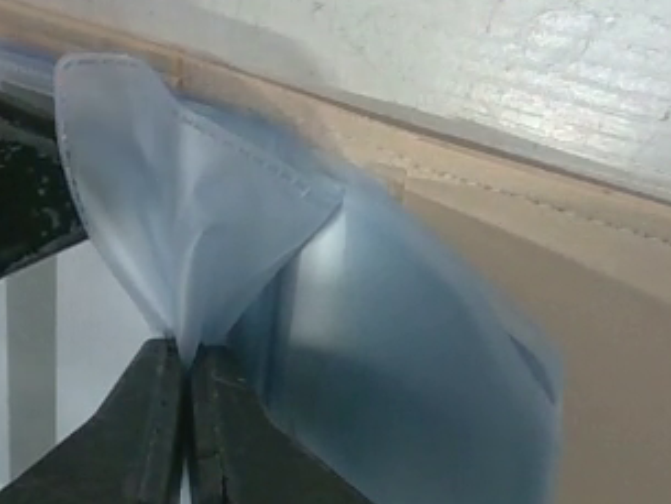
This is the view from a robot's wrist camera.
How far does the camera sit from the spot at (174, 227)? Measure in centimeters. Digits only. 14.1
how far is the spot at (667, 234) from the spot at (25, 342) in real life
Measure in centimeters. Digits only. 11.9
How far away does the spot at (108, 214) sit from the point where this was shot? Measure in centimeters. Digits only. 14.0
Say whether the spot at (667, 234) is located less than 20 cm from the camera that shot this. Yes.
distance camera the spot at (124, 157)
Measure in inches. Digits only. 5.5
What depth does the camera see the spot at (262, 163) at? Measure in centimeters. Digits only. 13.8
